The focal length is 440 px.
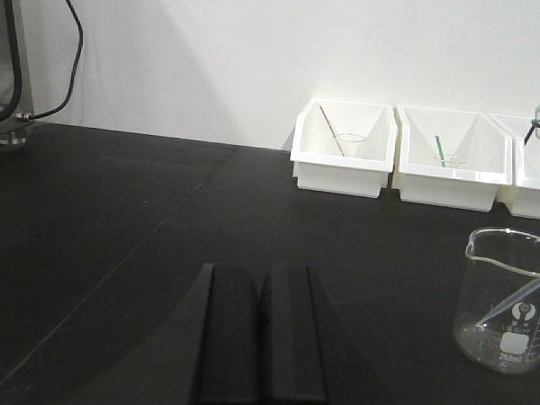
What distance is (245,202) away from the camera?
66.2 centimetres

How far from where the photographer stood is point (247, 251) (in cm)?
52.6

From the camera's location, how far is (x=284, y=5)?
2.701ft

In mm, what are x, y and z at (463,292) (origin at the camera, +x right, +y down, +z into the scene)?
(162, 75, 380)

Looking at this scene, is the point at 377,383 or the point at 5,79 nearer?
the point at 377,383

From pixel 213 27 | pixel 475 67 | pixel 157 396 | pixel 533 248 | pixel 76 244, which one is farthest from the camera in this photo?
pixel 213 27

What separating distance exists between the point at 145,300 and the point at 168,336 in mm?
363

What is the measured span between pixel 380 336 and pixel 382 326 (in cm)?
1.4

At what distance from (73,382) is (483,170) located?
0.645m

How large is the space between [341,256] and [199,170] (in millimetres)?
344

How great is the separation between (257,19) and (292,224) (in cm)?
45.2

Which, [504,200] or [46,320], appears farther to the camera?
[504,200]

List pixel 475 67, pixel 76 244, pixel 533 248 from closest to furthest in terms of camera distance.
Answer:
1. pixel 533 248
2. pixel 76 244
3. pixel 475 67

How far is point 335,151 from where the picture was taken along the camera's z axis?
0.809 m

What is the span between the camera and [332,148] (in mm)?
820

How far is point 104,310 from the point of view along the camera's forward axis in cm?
41.0

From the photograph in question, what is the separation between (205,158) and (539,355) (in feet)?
2.023

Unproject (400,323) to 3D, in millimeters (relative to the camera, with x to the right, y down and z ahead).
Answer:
(121, 112, 423)

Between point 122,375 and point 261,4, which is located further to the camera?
point 261,4

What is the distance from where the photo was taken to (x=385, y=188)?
2.436 ft

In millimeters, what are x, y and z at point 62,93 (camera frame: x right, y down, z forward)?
(-455, -240, 967)

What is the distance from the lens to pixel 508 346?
0.359m

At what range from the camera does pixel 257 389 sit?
0.250ft
